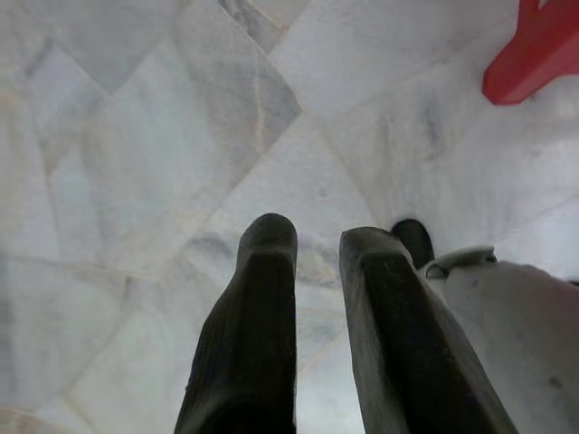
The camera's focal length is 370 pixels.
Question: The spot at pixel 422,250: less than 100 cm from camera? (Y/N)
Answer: Y.

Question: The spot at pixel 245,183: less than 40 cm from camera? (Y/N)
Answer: N.

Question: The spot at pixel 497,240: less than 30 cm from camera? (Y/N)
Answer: N.

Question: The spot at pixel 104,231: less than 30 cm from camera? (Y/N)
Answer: N.

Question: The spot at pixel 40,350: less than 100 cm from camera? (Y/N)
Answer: Y.

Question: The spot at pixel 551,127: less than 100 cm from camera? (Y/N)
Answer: Y.

